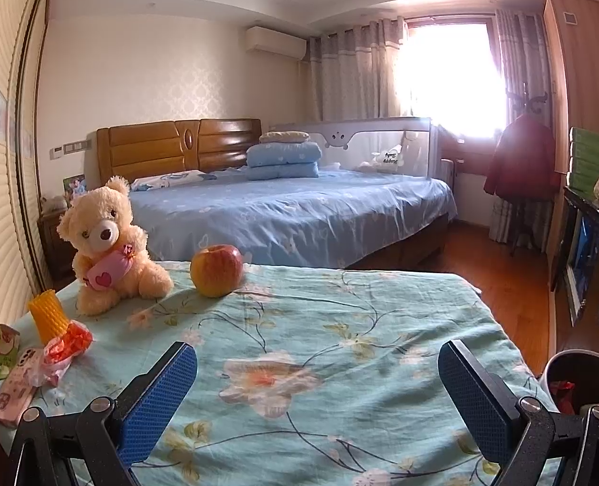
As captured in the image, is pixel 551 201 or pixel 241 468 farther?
pixel 551 201

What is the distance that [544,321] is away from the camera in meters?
1.037

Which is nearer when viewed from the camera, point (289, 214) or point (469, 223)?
point (289, 214)

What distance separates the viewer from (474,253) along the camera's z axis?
195.1cm

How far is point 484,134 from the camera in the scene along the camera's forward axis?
2175 millimetres

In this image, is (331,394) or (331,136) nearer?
(331,394)

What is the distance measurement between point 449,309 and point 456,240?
216.8cm

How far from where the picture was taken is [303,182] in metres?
1.698

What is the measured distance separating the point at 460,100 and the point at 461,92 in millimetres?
74

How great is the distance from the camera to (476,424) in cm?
6.7

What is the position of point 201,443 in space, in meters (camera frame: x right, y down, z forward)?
(-0.089, 0.174, 0.205)

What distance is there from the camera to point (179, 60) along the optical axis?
2.339m

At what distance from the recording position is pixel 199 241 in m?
0.738

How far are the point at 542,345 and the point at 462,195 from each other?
76.06 inches

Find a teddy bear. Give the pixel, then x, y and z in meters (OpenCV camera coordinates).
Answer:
(108,247), at (-0.304, 0.002, 0.396)

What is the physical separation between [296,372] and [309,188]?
1.250 m

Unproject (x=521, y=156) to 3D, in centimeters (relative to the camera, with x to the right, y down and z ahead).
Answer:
(166.9, -69.6, 169.5)

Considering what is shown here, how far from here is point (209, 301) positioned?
45.7 centimetres
